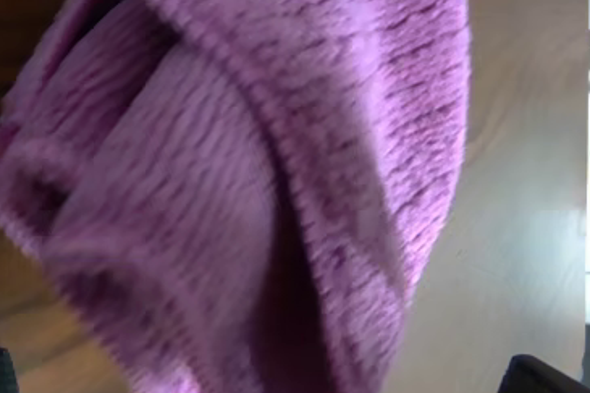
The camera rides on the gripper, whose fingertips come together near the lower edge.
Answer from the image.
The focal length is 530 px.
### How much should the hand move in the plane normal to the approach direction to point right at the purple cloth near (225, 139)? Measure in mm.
3 mm left, then 43 mm up.

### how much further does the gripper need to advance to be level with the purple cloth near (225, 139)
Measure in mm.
8 mm.

